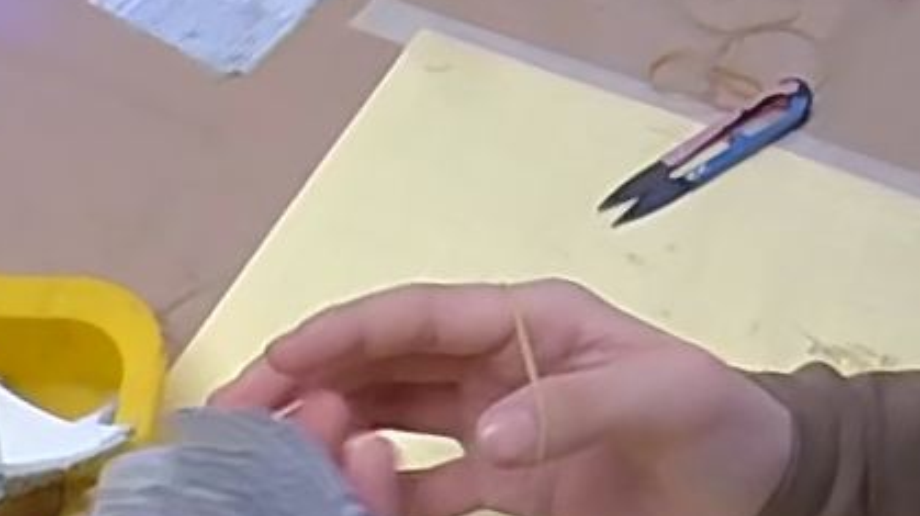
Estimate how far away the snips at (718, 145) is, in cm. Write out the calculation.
Endpoints: (603, 214), (811, 91)
True span ≈ 9.8 cm
Span in the image = sqrt((811 - 603)^2 + (214 - 91)^2) = 242 px
Focal length ≈ 1290 px
Depth = focal length * true span / span in the image = 1290 * 9.8 / 242 = 52.2 cm
